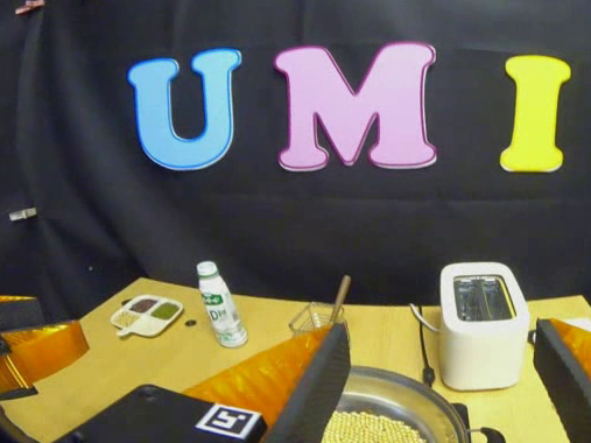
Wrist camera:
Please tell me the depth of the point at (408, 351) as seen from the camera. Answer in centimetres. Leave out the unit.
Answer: 63.5
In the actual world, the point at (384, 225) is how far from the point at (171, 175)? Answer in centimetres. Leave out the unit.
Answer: 57.1
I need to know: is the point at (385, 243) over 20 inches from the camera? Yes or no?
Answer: Yes
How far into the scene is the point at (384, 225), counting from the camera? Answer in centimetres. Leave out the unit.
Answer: 87.2
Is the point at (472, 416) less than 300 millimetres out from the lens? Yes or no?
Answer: No
